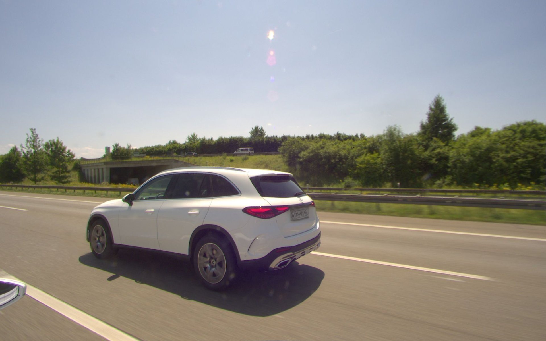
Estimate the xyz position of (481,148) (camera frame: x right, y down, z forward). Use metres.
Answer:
(20.20, -2.52, 27.13)

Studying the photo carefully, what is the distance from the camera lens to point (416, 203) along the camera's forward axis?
10982 millimetres

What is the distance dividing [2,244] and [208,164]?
4882 centimetres

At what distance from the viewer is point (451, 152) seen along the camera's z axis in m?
29.6

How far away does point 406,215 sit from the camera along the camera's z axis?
35.6ft

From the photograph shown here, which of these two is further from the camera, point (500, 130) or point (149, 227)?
point (500, 130)

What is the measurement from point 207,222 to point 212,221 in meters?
0.08

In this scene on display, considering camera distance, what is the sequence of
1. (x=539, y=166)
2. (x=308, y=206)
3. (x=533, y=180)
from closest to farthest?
(x=308, y=206), (x=539, y=166), (x=533, y=180)

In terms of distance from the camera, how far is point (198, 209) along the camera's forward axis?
3930mm

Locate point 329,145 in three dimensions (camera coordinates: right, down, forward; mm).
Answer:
(8190, -4197, 40669)

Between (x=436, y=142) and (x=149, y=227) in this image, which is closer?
(x=149, y=227)

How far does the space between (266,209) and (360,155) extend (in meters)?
36.8

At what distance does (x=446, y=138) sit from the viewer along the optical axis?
31.5 metres

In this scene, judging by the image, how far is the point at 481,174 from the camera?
26675 mm

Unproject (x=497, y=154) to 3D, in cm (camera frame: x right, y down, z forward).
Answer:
(2051, -185, 2550)

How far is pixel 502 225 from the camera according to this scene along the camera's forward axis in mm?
8861

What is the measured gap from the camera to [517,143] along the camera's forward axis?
2583cm

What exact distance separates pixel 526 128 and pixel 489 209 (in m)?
22.7

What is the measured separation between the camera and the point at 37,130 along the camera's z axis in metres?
51.5

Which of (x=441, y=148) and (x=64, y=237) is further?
(x=441, y=148)

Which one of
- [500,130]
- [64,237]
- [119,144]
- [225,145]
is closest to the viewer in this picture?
[64,237]

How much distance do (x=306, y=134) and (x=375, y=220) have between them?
56166mm

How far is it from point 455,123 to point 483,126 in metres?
2.95
